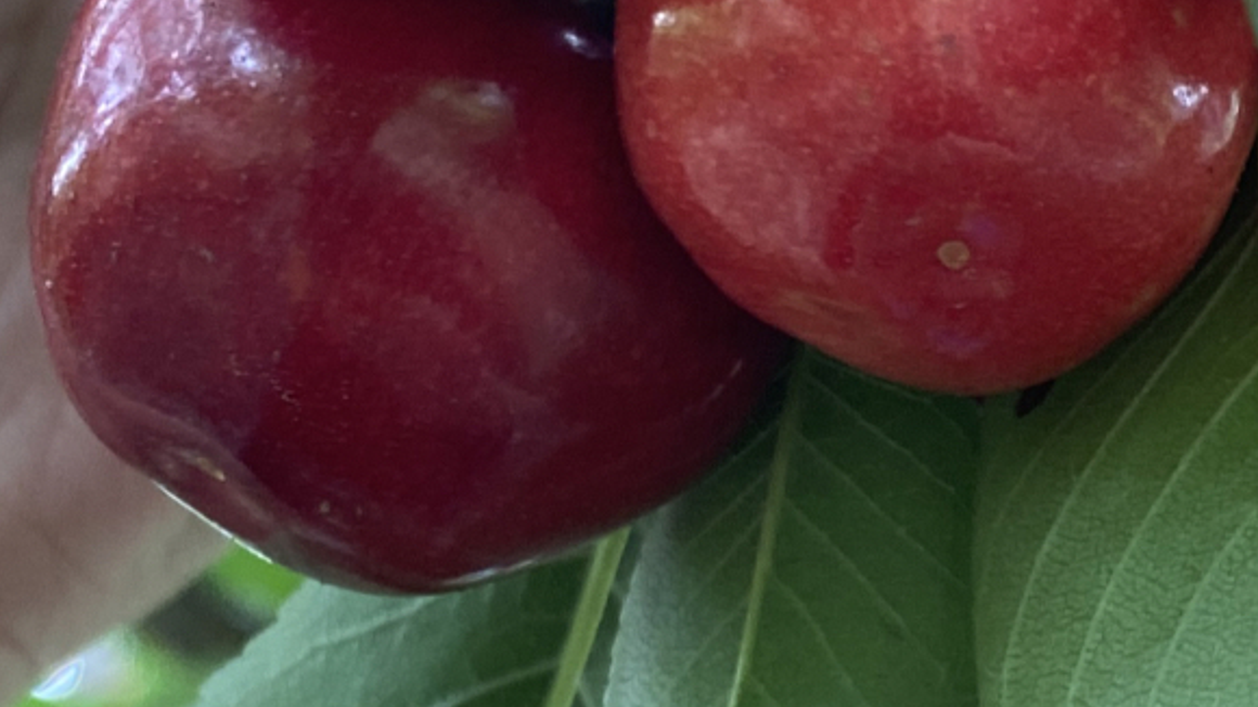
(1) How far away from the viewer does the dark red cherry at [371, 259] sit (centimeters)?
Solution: 15.3 centimeters
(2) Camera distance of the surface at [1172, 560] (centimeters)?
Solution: 14.7 centimeters
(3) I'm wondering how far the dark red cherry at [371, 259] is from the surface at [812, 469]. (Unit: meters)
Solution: 0.022 meters
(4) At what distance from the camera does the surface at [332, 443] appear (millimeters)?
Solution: 155 millimeters
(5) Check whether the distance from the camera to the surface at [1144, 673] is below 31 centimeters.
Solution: yep
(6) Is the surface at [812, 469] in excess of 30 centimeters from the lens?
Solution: nope
